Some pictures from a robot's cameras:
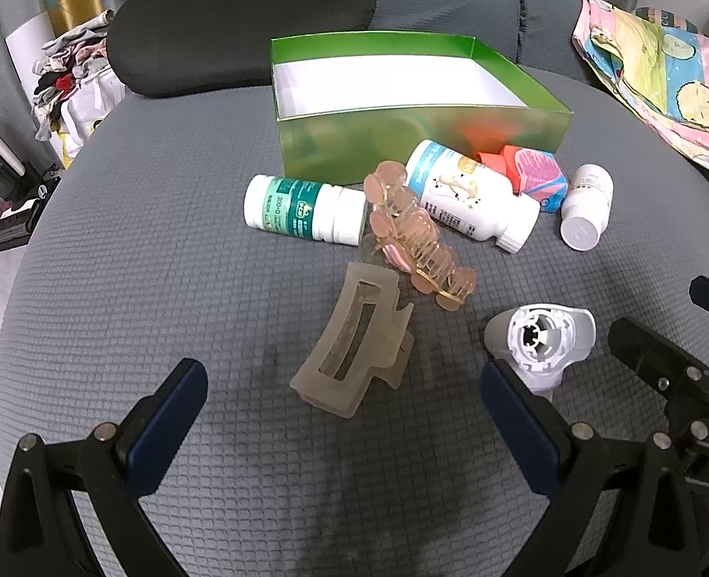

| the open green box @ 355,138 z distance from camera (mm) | 197 |
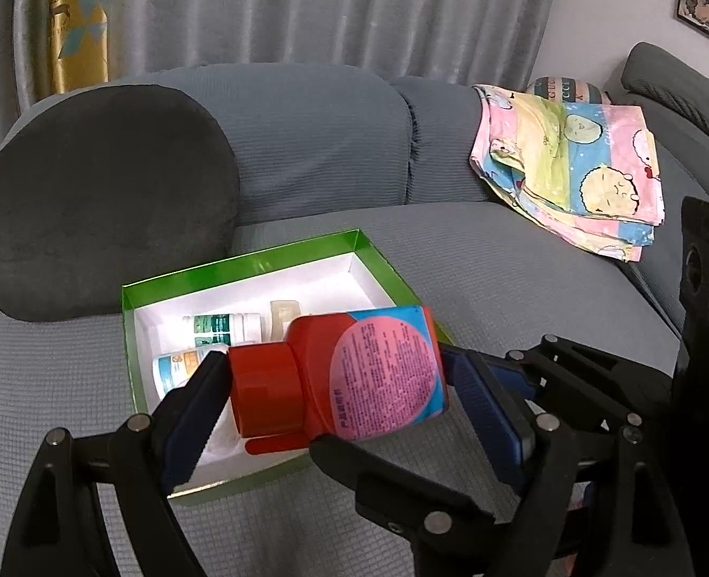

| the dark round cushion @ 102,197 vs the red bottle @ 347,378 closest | red bottle |
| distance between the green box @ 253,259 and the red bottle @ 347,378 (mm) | 224 |
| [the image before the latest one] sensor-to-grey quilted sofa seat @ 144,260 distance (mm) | 197 |
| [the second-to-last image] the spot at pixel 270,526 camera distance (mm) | 123 |
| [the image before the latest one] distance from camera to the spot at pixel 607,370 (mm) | 166 |
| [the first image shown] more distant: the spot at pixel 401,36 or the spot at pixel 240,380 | spot at pixel 401,36 |
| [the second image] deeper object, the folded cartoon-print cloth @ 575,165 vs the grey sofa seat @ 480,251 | folded cartoon-print cloth |
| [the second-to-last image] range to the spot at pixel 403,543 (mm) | 121 |
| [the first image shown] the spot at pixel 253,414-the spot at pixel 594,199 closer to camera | spot at pixel 253,414 |
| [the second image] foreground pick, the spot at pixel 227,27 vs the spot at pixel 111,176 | spot at pixel 111,176 |
